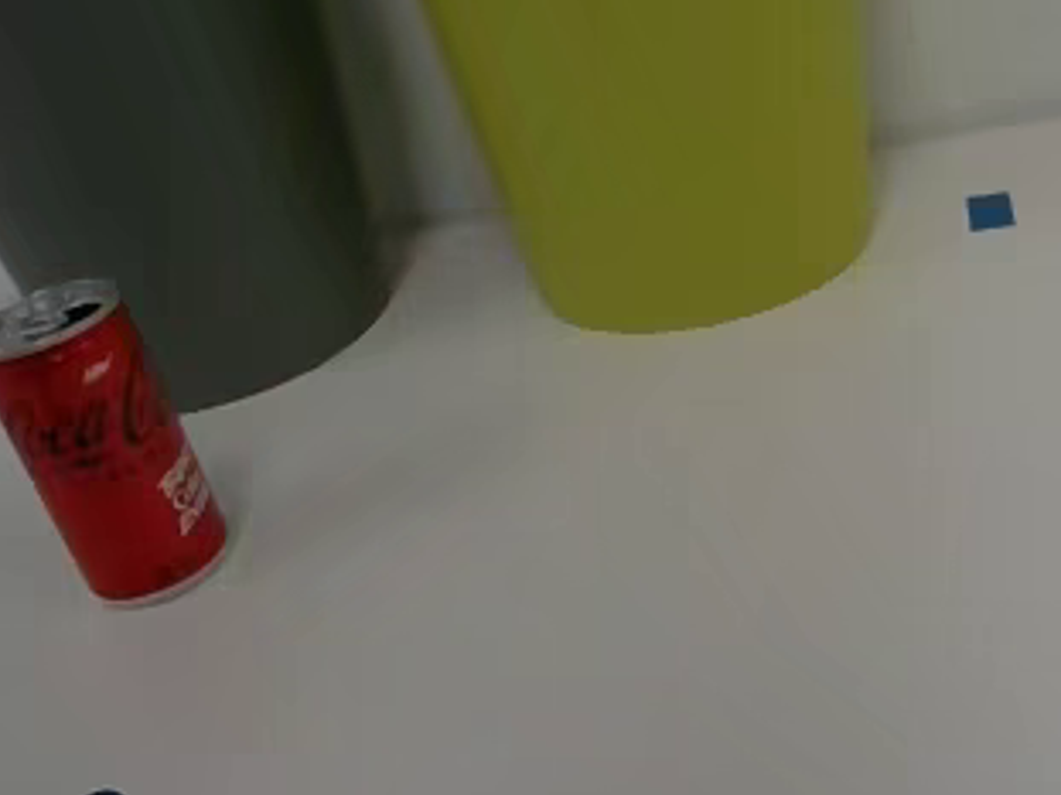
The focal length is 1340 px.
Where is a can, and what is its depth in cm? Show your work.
Pixel: (104, 445)
Edge pixels: (18, 304), (189, 583)
Span in pixels = √((189 - 18)² + (583 - 304)²) = 327 px
Physical span ≈ 11.1 cm
Depth = focal length × physical span / span in pixels = 1340 × 11.1 / 327 = 45.5 cm
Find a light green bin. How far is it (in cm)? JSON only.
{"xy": [646, 1], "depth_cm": 48.0}
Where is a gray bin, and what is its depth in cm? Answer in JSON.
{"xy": [134, 110], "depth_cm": 52.7}
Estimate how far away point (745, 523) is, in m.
0.433
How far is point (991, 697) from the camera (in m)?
0.342
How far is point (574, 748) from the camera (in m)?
0.362
